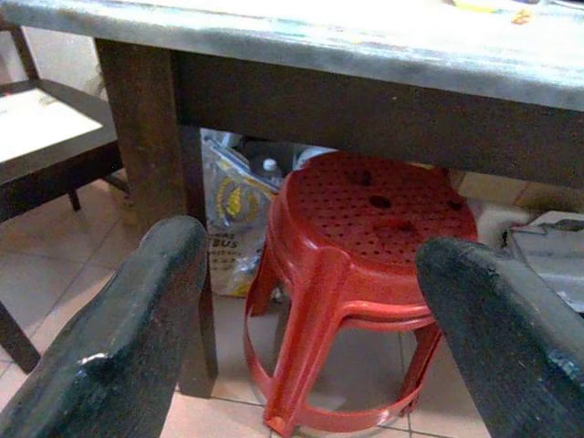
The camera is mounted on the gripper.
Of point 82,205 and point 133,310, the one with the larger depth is point 82,205.
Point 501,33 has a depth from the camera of 0.28 m.
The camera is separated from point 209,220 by 0.84 m.
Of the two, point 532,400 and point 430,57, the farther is point 430,57.
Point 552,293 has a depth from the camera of 0.07 m.
